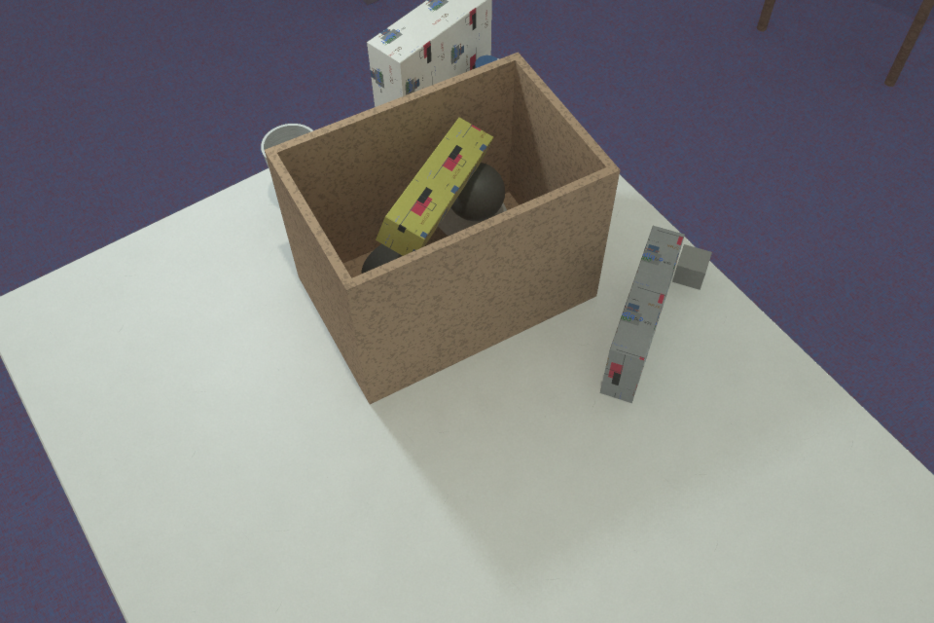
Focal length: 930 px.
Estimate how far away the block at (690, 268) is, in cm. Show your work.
Real size ≈ 4.6 cm
Endpoints: (686, 286), (697, 248)
Size in the image = sqrt((697 - 686)^2 + (286 - 248)^2) = 40 px
Depth = focal length * real size / size in the image = 930 * 4.6 / 40 = 107.0 cm
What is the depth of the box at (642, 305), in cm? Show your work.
Real size ≈ 19.8 cm
Endpoints: (614, 397), (667, 229)
Size in the image = sqrt((667 - 614)^2 + (397 - 229)^2) = 176 px
Depth = focal length * real size / size in the image = 930 * 19.8 / 176 = 104.6 cm
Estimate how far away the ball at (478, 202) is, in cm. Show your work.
Real size ≈ 6.1 cm
Endpoints: (467, 219), (498, 173)
Size in the image = sqrt((498 - 467)^2 + (219 - 173)^2) = 55 px
Depth = focal length * real size / size in the image = 930 * 6.1 / 55 = 103.1 cm
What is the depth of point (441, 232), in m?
1.164
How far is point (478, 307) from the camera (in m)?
0.991
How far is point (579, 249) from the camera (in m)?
1.007
